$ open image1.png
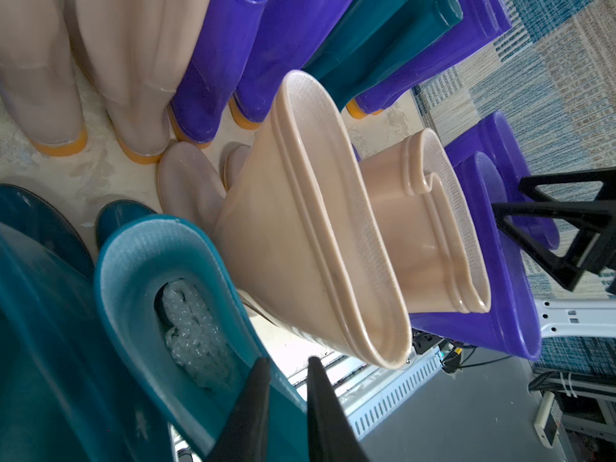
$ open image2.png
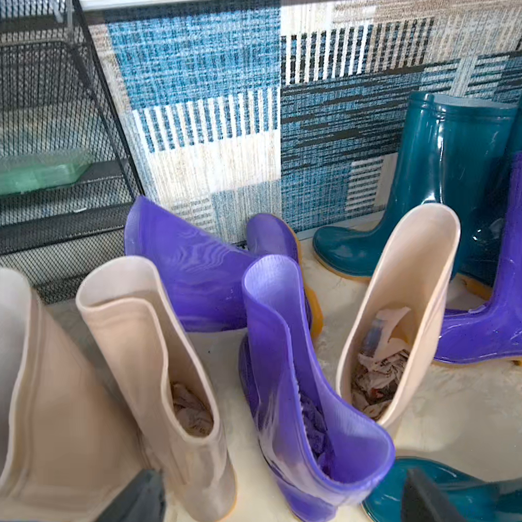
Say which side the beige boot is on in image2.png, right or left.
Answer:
left
